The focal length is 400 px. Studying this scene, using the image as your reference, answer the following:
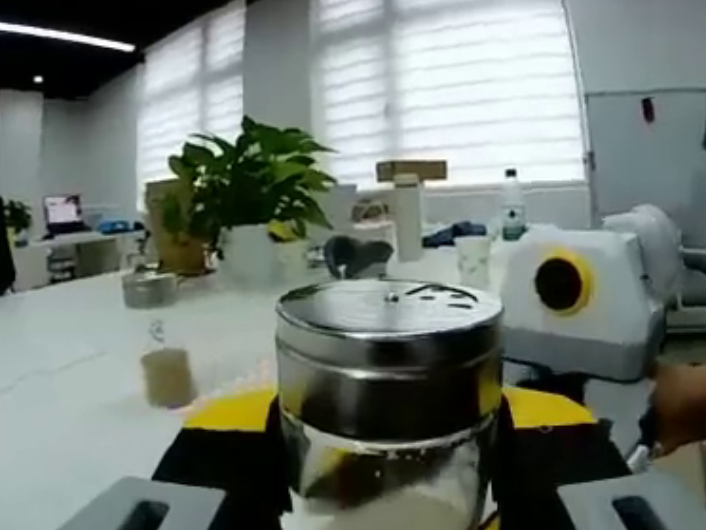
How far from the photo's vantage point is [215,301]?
723 millimetres

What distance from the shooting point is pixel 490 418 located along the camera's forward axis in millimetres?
83

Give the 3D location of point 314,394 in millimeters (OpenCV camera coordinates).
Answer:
(-8, 27, 80)

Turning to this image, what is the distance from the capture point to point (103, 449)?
24.9cm

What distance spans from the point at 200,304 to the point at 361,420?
0.688 metres

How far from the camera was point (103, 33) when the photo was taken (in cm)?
314.2

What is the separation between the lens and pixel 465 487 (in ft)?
0.263

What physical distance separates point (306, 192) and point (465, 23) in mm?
1831

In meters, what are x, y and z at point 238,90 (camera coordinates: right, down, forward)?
(-0.946, -1.358, 2.873)

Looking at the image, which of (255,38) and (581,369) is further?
(255,38)

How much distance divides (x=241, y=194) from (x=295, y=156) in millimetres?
142

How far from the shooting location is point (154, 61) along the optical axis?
11.053 feet

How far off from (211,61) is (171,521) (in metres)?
3.620

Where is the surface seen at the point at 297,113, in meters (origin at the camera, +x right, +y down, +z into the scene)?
(-0.404, -1.040, 2.610)

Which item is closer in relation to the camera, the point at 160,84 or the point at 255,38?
the point at 255,38

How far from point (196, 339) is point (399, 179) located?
2.227 feet

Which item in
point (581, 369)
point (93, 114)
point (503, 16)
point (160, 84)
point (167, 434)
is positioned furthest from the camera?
point (93, 114)

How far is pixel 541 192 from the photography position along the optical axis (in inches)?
76.05

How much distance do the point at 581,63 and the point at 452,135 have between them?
86.6 cm

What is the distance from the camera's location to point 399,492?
0.251ft

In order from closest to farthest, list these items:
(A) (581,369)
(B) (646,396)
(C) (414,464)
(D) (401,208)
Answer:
(C) (414,464)
(B) (646,396)
(A) (581,369)
(D) (401,208)

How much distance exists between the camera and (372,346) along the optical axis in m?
0.073
